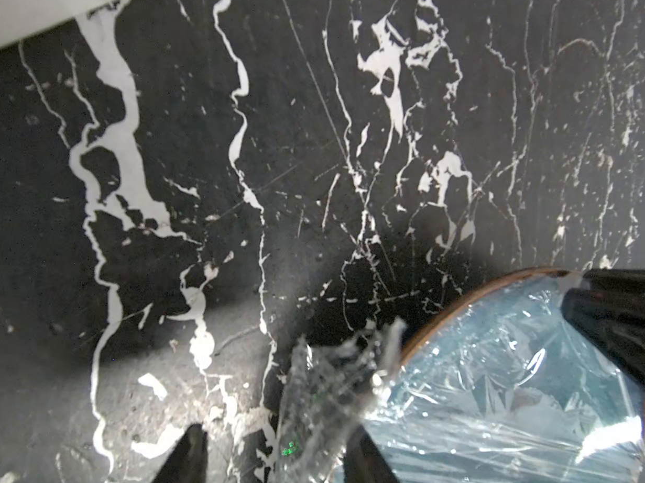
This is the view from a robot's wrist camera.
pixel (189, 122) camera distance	10.6 cm
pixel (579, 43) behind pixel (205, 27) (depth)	8.4 cm
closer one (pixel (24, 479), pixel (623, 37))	Pixel (24, 479)
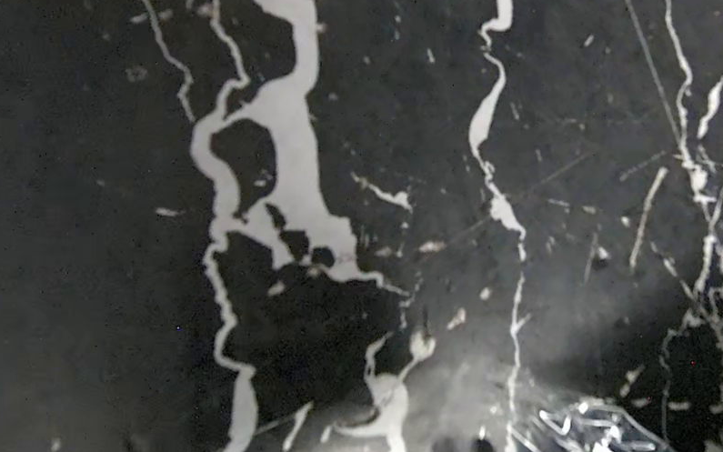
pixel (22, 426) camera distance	10.9 cm
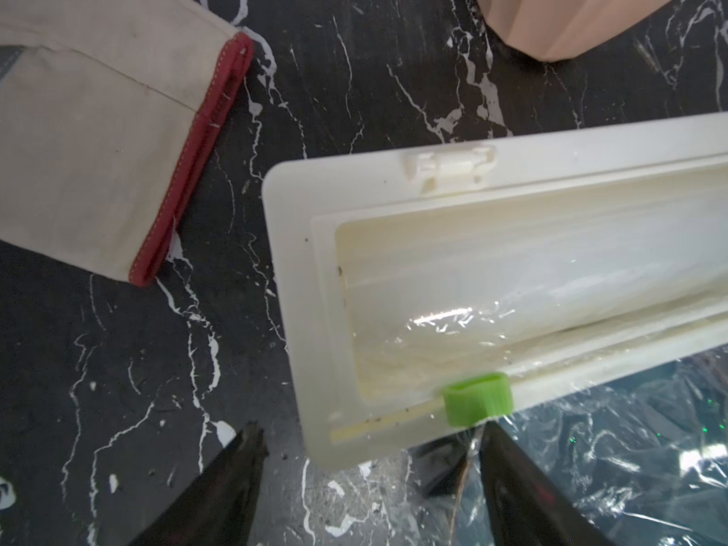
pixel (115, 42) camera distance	14.3 cm
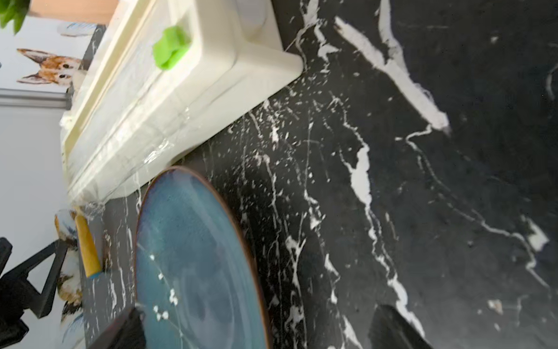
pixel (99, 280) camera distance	55.6 cm
